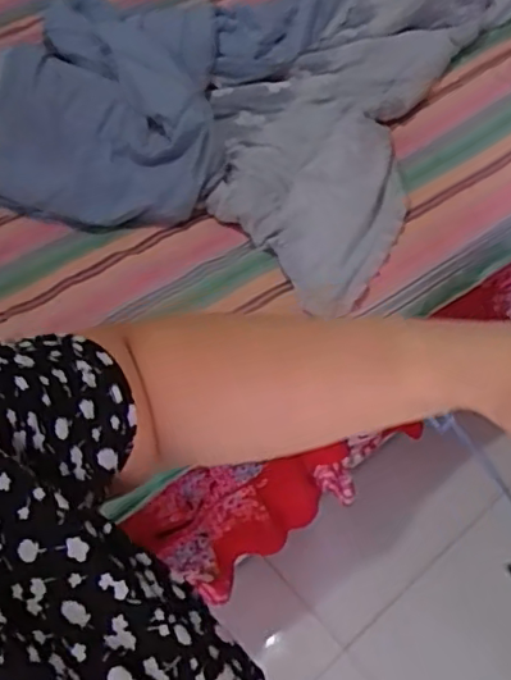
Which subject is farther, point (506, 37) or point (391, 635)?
point (506, 37)

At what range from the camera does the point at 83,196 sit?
1462 millimetres

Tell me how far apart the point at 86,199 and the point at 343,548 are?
882 mm

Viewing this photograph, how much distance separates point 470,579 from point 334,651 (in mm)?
285

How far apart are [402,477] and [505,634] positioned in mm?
342

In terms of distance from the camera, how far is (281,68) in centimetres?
155.7

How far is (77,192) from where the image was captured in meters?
1.482

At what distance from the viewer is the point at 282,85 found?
5.037 ft

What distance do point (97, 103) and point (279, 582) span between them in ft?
3.393

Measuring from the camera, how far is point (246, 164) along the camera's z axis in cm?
139.6

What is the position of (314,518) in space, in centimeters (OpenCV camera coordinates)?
(11.7, 35.2, 144.9)

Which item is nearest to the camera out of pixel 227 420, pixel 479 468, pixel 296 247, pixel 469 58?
pixel 227 420

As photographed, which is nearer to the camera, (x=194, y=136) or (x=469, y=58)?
(x=194, y=136)

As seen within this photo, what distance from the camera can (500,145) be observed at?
1.408m

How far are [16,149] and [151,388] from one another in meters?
1.352

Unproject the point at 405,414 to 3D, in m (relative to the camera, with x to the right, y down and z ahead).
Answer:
(0.076, 0.038, 0.368)

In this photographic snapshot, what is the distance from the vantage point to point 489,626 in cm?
131.4

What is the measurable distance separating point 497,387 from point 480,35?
5.026 ft

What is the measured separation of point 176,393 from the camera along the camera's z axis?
0.413m

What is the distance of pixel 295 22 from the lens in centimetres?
157.1

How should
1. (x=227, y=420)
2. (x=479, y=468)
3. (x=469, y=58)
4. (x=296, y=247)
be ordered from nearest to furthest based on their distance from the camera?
(x=227, y=420)
(x=296, y=247)
(x=479, y=468)
(x=469, y=58)

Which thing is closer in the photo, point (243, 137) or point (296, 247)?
point (296, 247)

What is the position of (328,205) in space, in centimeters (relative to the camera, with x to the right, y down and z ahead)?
(12.9, -23.8, 125.1)
